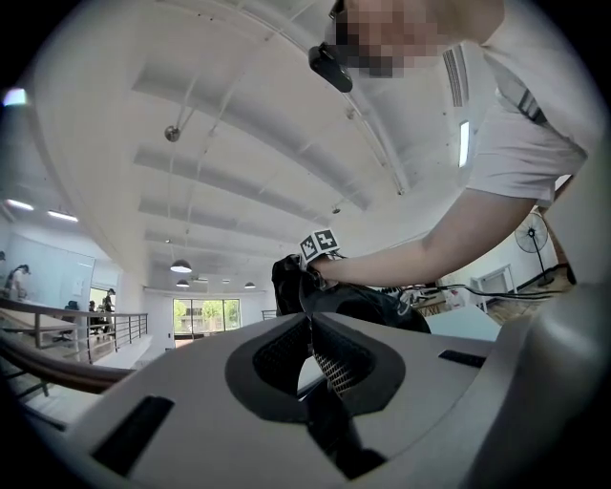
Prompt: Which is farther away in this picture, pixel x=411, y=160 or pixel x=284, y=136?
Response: pixel x=411, y=160

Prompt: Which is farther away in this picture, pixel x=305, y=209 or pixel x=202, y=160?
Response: pixel x=305, y=209

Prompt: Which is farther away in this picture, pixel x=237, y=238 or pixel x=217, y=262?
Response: pixel x=217, y=262

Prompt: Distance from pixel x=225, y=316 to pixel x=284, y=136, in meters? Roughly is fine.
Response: 8.3 metres

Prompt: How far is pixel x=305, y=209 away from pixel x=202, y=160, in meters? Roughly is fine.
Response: 2.9 metres

